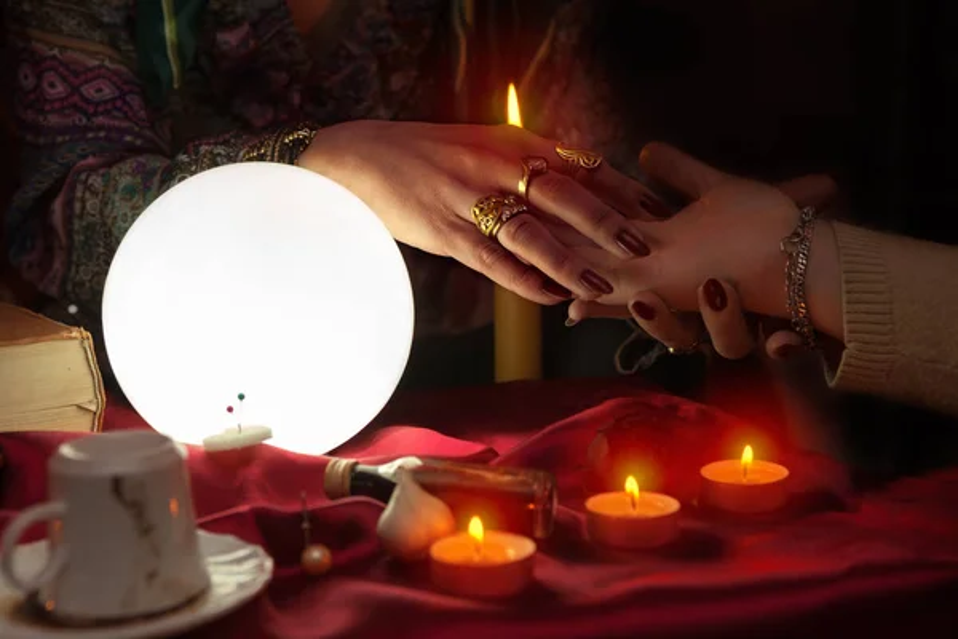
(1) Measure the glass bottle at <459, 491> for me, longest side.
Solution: around 0.091 m
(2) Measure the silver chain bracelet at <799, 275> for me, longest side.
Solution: around 0.062 m
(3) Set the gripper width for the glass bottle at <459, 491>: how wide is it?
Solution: Close to 0.025 m.
